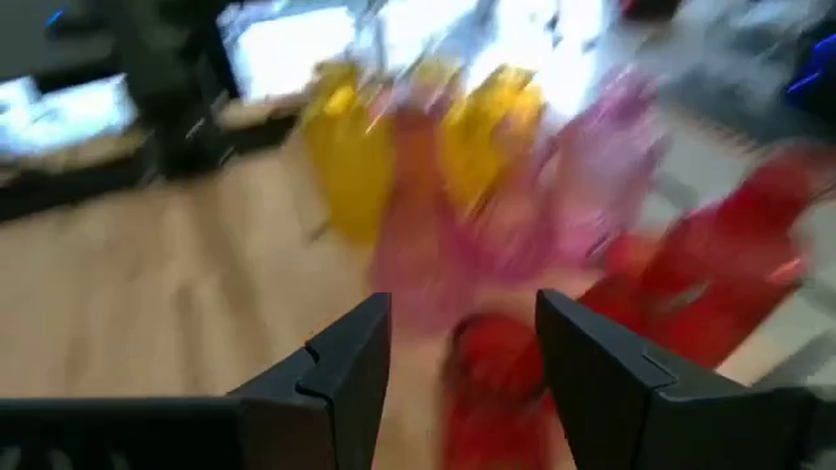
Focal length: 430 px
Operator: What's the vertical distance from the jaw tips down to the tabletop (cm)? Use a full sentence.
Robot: The tool tip's height over the tabletop is 29.1 cm.
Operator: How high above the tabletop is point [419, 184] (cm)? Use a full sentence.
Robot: Relative to the tabletop, the height of point [419, 184] is 24.8 cm.
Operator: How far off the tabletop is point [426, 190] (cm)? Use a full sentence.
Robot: Point [426, 190] is 24.4 cm above the tabletop.
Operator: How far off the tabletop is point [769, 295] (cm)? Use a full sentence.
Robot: Relative to the tabletop, the height of point [769, 295] is 22.9 cm.
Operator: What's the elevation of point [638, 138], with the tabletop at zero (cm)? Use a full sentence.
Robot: Measured up from the tabletop, point [638, 138] is at 24.8 cm.
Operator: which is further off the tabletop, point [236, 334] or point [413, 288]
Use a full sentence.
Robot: The one that's higher is point [413, 288].
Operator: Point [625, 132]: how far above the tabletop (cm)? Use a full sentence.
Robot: Measured up from the tabletop, point [625, 132] is at 25.1 cm.
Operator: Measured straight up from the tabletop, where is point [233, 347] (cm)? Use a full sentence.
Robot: Measured up from the tabletop, point [233, 347] is at 0.0 cm.
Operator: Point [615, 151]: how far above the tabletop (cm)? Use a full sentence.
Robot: Measured up from the tabletop, point [615, 151] is at 24.1 cm.
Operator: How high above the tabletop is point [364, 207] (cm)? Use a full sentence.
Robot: Relative to the tabletop, the height of point [364, 207] is 18.4 cm.
